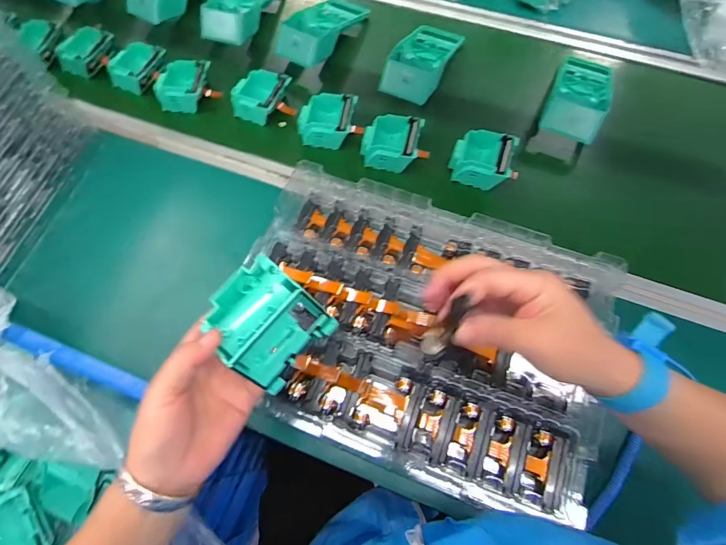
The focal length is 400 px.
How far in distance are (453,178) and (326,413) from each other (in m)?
0.375

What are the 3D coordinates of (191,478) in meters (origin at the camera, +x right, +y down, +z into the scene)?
(-0.119, 0.143, 0.276)

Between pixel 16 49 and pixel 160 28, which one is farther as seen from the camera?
pixel 160 28

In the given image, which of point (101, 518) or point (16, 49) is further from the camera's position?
point (16, 49)

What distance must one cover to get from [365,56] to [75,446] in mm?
684

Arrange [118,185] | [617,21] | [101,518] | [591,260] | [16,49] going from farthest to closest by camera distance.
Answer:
[617,21], [118,185], [16,49], [591,260], [101,518]

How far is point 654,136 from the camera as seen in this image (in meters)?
0.843

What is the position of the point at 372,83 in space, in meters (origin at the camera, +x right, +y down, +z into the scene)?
(0.016, -0.316, 0.665)

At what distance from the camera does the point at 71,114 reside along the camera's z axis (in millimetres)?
561

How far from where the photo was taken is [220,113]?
664 mm

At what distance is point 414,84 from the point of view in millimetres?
606

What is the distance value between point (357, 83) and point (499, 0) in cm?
36.7

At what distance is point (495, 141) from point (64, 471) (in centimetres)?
65.7

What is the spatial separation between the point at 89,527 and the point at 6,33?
0.550 metres

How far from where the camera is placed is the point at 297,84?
679 mm

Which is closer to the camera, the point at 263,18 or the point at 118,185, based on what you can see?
the point at 118,185

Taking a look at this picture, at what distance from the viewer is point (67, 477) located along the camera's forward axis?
405mm

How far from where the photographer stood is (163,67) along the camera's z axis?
2.150 ft

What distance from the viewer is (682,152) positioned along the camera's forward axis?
31.93 inches

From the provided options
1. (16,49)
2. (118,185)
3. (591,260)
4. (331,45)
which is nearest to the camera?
(591,260)

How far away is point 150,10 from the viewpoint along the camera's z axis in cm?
69.8

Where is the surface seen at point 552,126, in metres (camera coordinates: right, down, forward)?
(0.288, -0.221, 0.604)

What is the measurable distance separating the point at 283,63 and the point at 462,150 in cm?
35.8
